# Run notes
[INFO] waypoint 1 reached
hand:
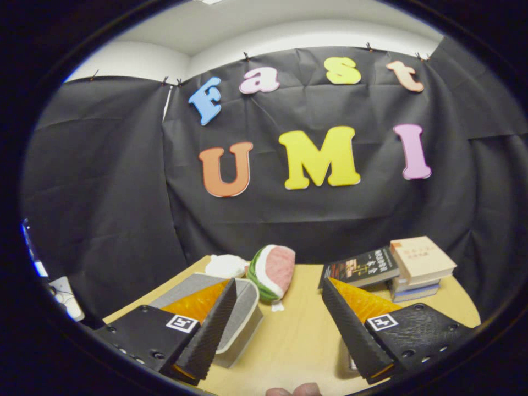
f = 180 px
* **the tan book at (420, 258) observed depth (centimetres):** 35.5
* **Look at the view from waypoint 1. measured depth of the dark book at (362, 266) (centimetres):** 48.0
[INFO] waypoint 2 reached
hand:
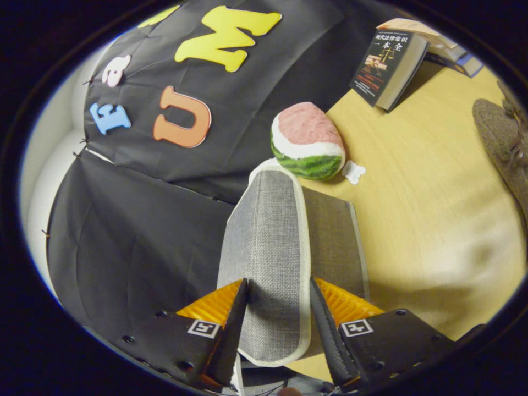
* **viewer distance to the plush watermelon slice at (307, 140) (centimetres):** 31.5
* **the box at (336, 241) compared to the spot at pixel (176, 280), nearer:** box at (336, 241)
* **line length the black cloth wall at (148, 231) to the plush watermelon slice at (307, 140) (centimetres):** 94.1
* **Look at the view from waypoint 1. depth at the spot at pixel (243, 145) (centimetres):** 88.7
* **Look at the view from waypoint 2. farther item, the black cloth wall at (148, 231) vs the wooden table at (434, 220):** black cloth wall
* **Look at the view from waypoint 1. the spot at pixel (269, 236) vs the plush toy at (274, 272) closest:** plush toy at (274, 272)
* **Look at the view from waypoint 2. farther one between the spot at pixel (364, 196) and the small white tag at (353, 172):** small white tag at (353, 172)
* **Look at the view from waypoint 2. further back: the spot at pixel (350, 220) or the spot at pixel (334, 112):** spot at pixel (334, 112)
